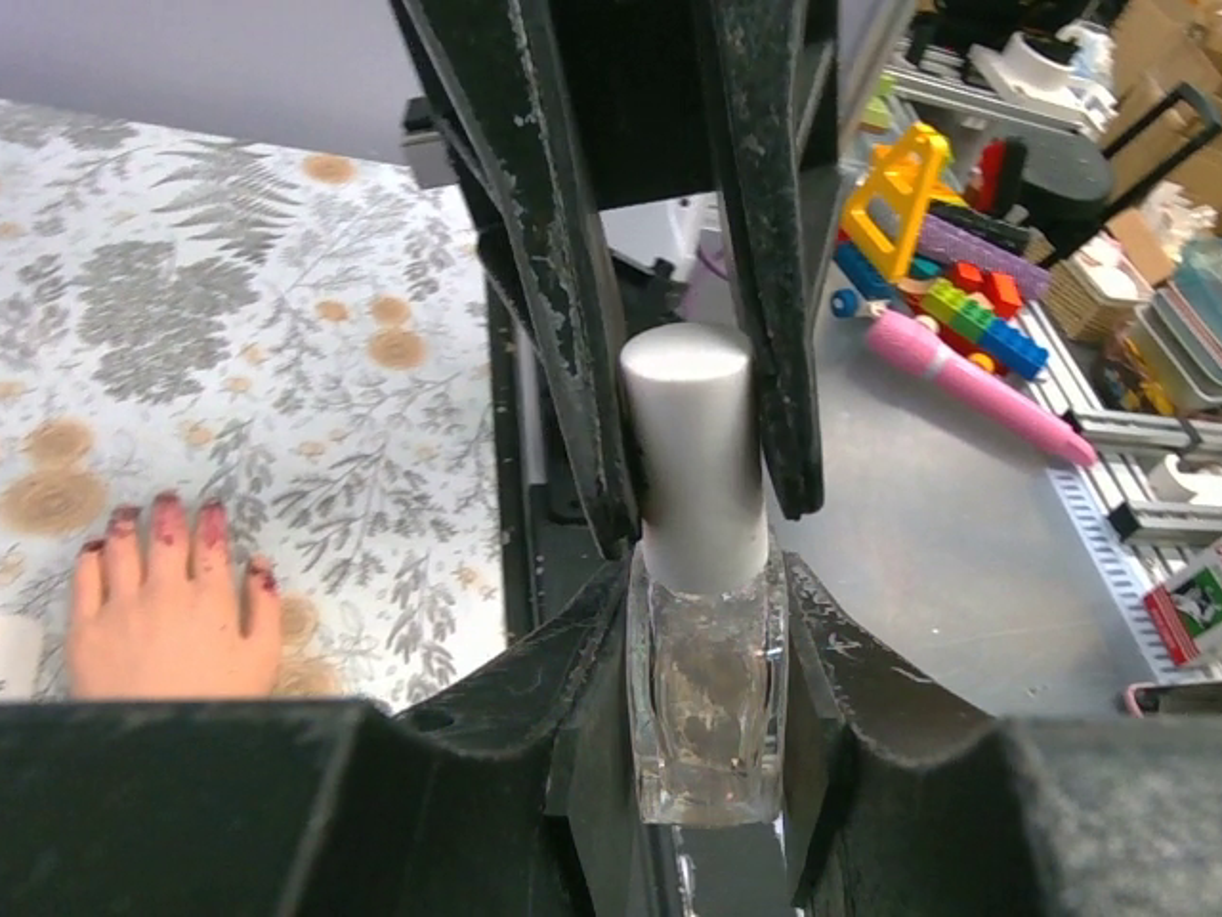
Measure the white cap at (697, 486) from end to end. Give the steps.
Actual span ≈ 3.3 cm
Edges: (682, 323), (708, 593)
Apparent span = sqrt((708 - 682)^2 + (593 - 323)^2) = 271 px
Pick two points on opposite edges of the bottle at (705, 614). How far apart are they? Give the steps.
Actual span ≈ 6.5 cm
Edges: (700, 325), (710, 825)
Apparent span = sqrt((710 - 700)^2 + (825 - 325)^2) = 500 px
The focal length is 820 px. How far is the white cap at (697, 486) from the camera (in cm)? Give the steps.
Distance from the camera = focal length * actual span / apparent span = 820 * 3.3 / 271 = 10.0 cm
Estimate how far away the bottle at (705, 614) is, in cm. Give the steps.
Distance from the camera = focal length * actual span / apparent span = 820 * 6.5 / 500 = 10.7 cm
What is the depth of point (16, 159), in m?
0.579
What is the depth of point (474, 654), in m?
0.464
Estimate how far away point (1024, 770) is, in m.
0.033
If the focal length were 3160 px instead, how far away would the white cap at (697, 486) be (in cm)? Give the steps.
Distance from the camera = focal length * actual span / apparent span = 3160 * 3.3 / 271 = 38.5 cm
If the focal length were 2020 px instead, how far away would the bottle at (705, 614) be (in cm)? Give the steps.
Distance from the camera = focal length * actual span / apparent span = 2020 * 6.5 / 500 = 26.3 cm
